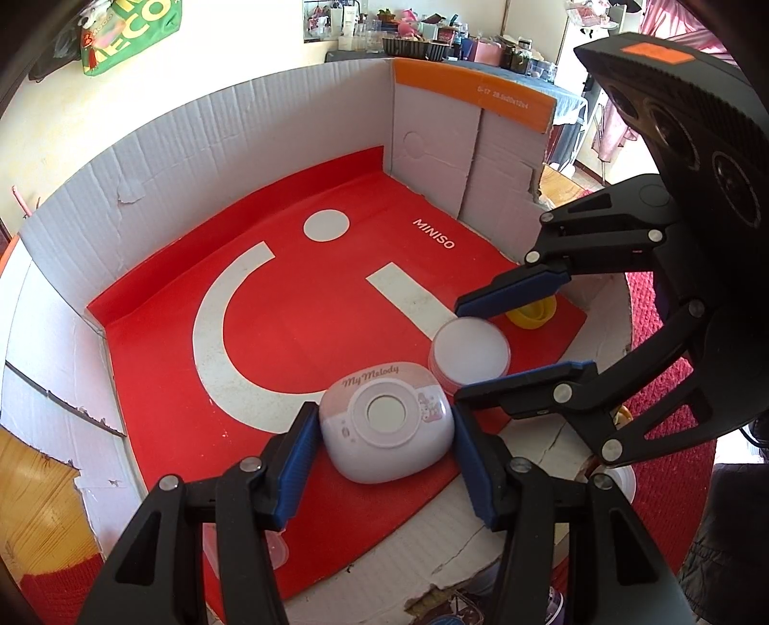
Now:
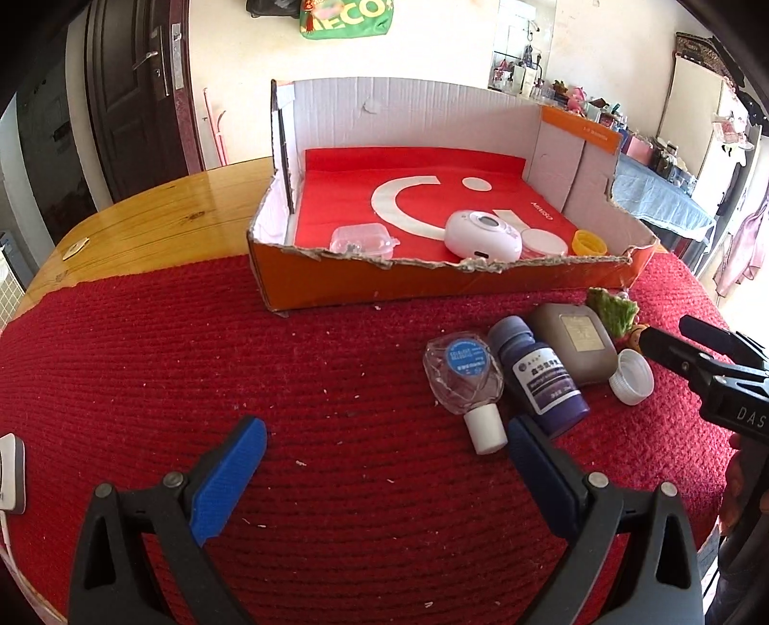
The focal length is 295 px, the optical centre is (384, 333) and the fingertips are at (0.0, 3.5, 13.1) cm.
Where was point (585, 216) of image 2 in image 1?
[499, 221]
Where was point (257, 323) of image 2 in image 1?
out of view
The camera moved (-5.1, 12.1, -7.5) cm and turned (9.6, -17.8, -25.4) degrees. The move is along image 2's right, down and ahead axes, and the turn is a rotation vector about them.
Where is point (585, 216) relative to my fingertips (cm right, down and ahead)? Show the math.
In image 1: (499, 221)
Lens distortion: too large to triangulate
Depth by eye ≈ 22.7 cm
Right of the camera ≈ 20.0 cm
Down from the camera ≈ -11.7 cm
Offset = (right, down, depth) - fingertips = (20.0, -11.7, 22.7) - (0.0, 3.5, 13.1) = (20.0, -15.2, 9.6) cm
Between the fingers? no
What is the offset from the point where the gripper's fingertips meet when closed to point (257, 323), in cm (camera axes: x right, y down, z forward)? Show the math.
In image 1: out of view, so can't triangulate
Depth by eye ≈ 14.9 cm
Right of the camera ≈ -6.9 cm
Down from the camera ≈ -0.5 cm
Offset = (right, down, depth) - fingertips = (-6.9, -0.5, 14.9) - (0.0, 3.5, 13.1) = (-6.9, -4.0, 1.8) cm
Between the fingers? no
